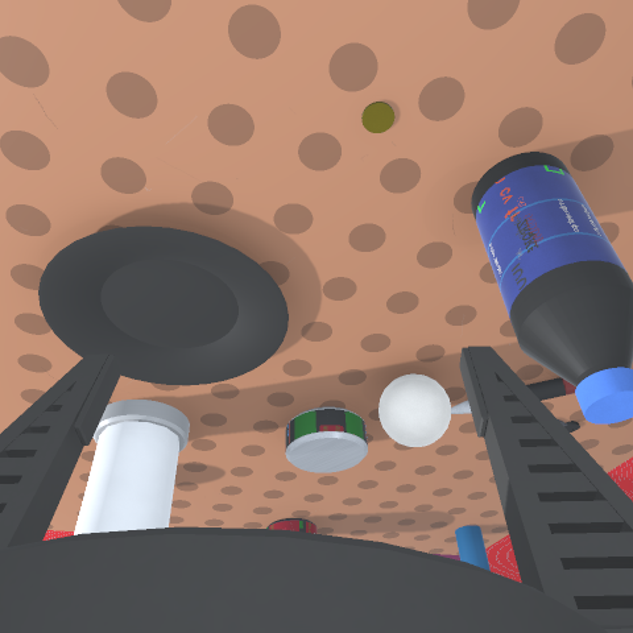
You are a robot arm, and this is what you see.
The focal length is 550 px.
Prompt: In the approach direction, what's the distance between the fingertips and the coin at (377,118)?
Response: Approximately 0.251 metres.

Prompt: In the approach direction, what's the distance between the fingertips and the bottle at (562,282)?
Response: Approximately 0.157 metres.

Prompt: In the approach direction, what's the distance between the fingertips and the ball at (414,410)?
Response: Approximately 0.257 metres.

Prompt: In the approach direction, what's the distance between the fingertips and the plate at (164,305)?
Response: Approximately 0.271 metres.

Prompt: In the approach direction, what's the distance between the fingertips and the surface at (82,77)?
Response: Approximately 0.239 metres.

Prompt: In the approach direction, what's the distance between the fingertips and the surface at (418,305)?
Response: Approximately 0.290 metres.

